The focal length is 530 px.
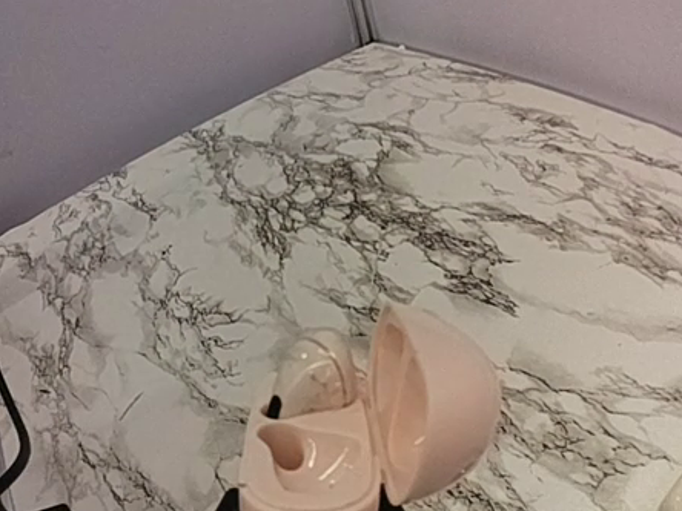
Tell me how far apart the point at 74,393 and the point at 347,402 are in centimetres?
38.2

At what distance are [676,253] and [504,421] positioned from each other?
0.210 m

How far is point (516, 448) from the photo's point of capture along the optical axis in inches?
11.45

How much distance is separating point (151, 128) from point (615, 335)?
26.98 inches

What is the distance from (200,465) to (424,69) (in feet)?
1.995

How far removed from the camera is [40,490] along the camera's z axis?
1.047 feet

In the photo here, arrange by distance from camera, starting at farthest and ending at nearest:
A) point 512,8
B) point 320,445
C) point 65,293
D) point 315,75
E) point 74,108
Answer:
point 315,75 → point 74,108 → point 512,8 → point 65,293 → point 320,445

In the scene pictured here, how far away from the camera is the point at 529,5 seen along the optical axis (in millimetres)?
599

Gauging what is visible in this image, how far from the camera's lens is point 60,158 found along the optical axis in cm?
68.8

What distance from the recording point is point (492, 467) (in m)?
0.285

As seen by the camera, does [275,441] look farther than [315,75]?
No

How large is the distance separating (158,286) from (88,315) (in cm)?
7.7

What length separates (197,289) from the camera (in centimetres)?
45.9

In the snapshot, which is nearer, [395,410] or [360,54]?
[395,410]

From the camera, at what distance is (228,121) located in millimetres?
722

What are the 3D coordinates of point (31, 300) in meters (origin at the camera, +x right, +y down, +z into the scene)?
(-0.331, 0.050, 0.499)

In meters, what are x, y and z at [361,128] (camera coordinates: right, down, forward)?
(0.026, -0.153, 0.624)

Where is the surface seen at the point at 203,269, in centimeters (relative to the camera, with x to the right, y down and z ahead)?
(-12.7, 1.3, 47.9)

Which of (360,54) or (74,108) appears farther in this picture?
(360,54)

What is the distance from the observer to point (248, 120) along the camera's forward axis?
0.708m

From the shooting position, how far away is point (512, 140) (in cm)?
53.8

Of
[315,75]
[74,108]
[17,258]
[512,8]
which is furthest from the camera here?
[315,75]

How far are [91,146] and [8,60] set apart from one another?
182 mm
